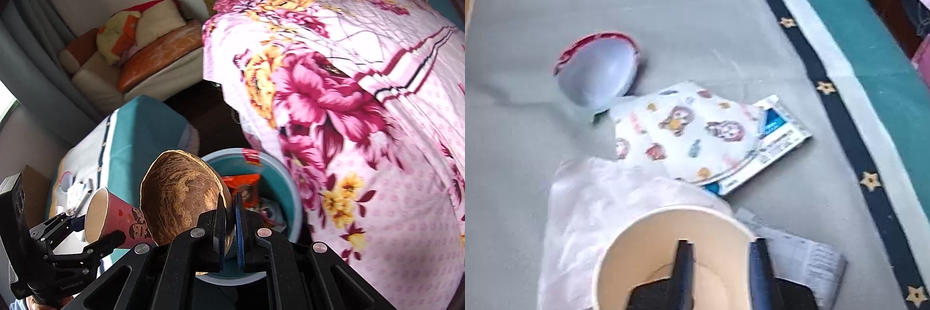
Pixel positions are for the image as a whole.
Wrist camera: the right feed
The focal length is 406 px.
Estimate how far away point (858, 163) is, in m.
0.290
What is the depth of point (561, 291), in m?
0.204
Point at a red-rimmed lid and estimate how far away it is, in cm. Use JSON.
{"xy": [595, 72], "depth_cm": 29.5}
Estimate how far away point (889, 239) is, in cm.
25.9
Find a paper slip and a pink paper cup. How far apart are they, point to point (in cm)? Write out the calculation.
Paper slip: at (813, 265), depth ≈ 23.4 cm
Pink paper cup: at (637, 265), depth ≈ 15.2 cm
Offset across the image ≈ 9.3 cm
Depth offset = 23.4 - 15.2 = 8.2 cm
Distance = √(offset across the image² + depth offset²) = √(9.3² + 8.2²) = 12.4 cm
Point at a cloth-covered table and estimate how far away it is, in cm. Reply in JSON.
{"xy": [497, 120], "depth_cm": 28.3}
